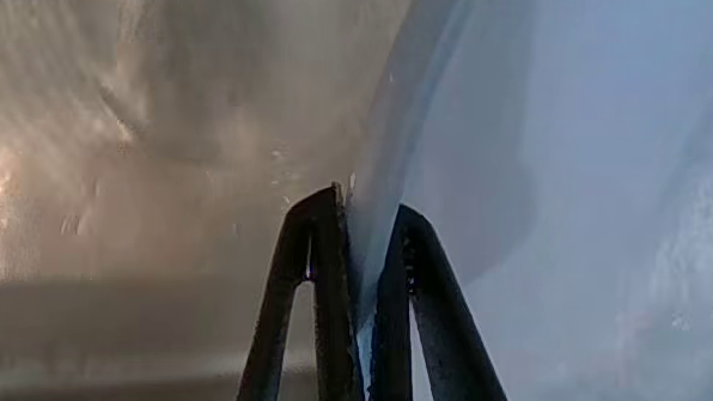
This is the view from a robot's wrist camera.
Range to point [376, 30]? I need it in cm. ~38.2 cm
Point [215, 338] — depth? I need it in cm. ~37.8 cm
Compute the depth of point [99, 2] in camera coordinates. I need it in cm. ~31.4 cm
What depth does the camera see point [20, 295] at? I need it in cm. ~32.5 cm
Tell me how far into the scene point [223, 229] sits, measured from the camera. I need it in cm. ~36.9 cm
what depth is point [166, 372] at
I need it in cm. ~36.4 cm
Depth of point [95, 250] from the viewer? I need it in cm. ~33.9 cm
